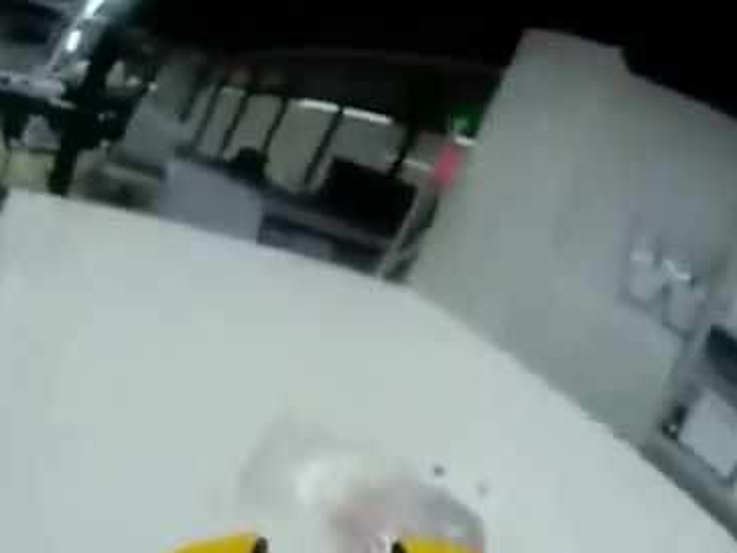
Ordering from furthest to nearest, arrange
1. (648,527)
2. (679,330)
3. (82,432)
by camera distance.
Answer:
(679,330)
(648,527)
(82,432)

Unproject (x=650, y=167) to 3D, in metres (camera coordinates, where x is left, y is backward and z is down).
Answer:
(-1.711, -2.152, -0.717)

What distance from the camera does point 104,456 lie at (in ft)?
0.45

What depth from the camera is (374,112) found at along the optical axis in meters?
3.70

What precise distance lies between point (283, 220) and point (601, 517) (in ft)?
6.46

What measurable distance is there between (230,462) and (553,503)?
0.876 feet

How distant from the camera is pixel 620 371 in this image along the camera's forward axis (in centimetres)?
97.5

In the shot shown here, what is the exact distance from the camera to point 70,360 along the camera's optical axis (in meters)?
0.18

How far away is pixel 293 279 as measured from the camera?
57.3 cm

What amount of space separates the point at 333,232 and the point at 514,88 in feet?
4.95

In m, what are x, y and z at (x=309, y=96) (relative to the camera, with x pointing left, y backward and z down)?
(0.546, -4.096, -1.846)

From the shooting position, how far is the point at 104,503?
0.381 ft

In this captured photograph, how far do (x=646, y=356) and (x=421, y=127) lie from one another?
2.90m

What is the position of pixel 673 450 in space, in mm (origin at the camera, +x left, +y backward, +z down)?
(-1352, -1413, 669)

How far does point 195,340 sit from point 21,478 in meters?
0.17

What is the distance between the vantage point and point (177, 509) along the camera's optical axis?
134mm

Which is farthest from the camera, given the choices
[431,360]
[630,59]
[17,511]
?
[630,59]

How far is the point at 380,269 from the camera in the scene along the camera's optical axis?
8.980 ft

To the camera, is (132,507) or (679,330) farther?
(679,330)

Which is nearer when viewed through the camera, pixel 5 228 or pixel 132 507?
pixel 132 507

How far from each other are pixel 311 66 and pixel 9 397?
460.2 cm

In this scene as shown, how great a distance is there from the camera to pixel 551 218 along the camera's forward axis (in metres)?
2.31

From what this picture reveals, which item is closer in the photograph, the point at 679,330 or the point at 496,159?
the point at 679,330
